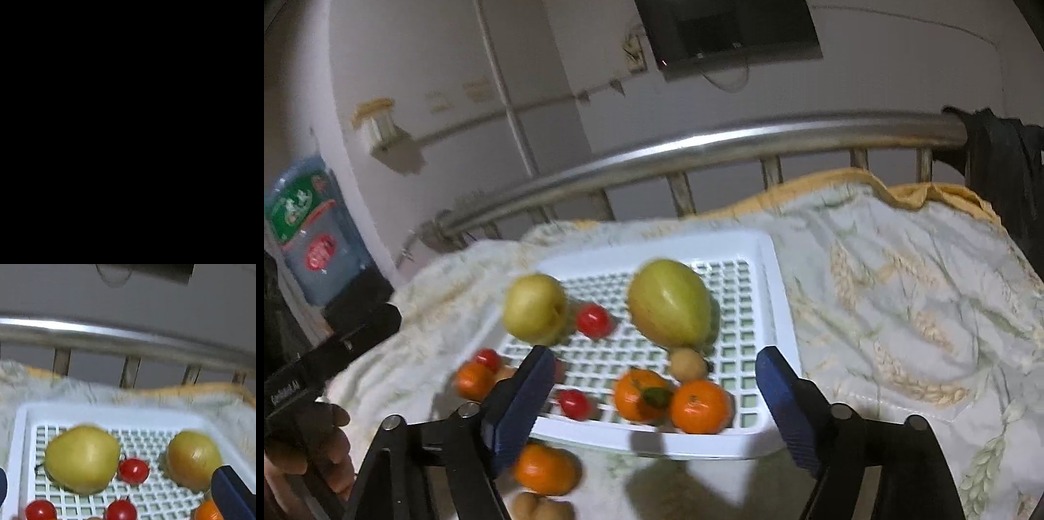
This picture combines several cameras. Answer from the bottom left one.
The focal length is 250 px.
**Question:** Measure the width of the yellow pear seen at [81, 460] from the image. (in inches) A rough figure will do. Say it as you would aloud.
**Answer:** three inches

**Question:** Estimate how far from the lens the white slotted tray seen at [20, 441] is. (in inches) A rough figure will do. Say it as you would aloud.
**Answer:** eleven inches

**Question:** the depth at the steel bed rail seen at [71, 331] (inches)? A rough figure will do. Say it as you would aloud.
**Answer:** seventeen inches

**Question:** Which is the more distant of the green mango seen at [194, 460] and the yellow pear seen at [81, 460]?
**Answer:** the green mango

